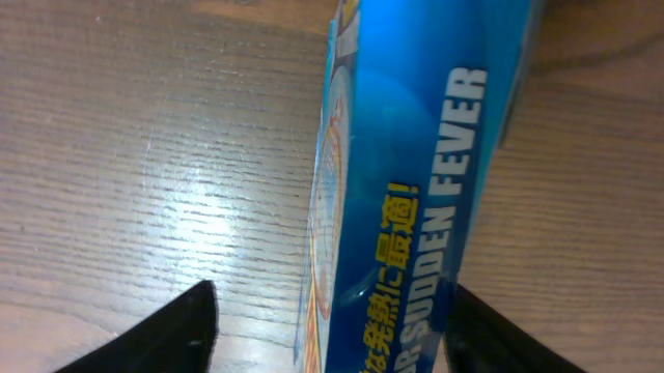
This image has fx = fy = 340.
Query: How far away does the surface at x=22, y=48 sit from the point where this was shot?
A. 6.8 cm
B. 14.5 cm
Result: B. 14.5 cm
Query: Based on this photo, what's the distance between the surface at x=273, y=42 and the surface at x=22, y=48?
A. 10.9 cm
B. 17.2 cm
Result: A. 10.9 cm
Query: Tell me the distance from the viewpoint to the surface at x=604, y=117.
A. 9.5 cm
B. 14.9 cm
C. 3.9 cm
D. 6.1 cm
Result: B. 14.9 cm
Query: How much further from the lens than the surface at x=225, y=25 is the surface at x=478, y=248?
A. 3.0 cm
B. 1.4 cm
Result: A. 3.0 cm
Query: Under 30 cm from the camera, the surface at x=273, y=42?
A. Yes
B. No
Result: A. Yes
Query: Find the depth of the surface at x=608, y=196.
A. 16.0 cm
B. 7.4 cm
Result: A. 16.0 cm
